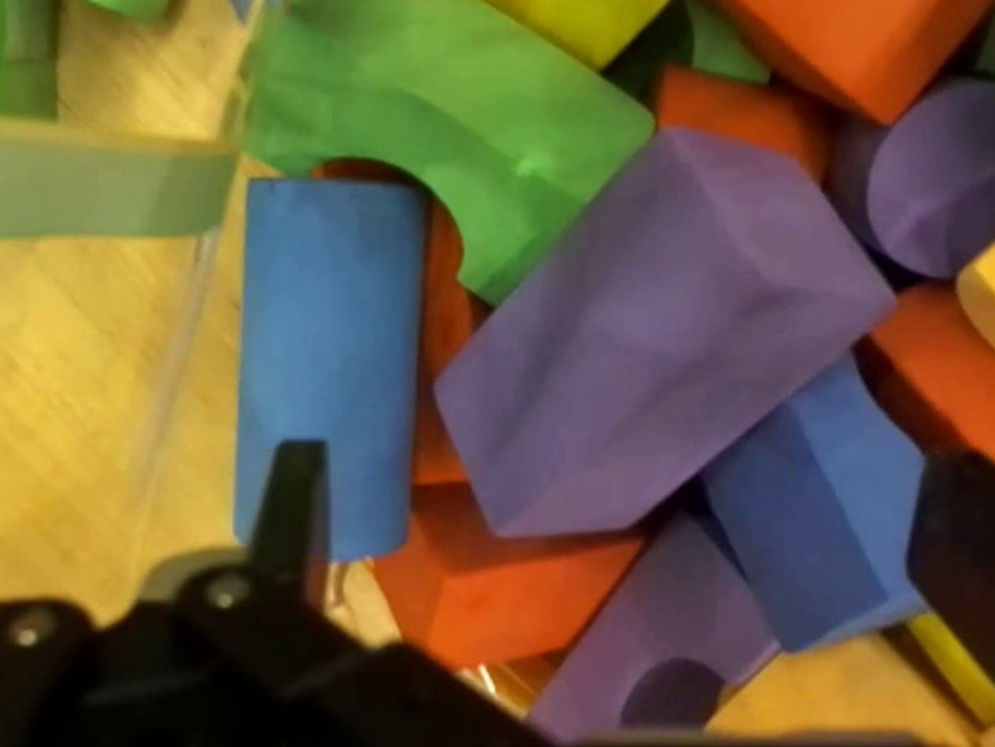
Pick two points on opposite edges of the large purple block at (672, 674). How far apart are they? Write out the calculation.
True span: about 3.5 cm
Edge pixels: (601, 611), (711, 709)
Span in the image = sqrt((711 - 601)^2 + (709 - 611)^2) = 147 px
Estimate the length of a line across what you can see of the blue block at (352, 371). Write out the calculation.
True span: about 3.6 cm
Edge pixels: (241, 364), (415, 375)
Span in the image = sqrt((415 - 241)^2 + (375 - 364)^2) = 174 px
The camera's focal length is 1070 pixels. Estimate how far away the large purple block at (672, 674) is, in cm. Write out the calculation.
Depth = focal length * true span / span in the image = 1070 * 3.5 / 147 = 25.5 cm
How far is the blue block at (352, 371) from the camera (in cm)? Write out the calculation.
Depth = focal length * true span / span in the image = 1070 * 3.6 / 174 = 22.1 cm
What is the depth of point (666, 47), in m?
0.23
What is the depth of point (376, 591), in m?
0.28
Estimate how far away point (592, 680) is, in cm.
26.2
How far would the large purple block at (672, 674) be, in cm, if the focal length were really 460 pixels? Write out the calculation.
Depth = focal length * true span / span in the image = 460 * 3.5 / 147 = 11.0 cm
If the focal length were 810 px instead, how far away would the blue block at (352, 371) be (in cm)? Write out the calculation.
Depth = focal length * true span / span in the image = 810 * 3.6 / 174 = 16.8 cm
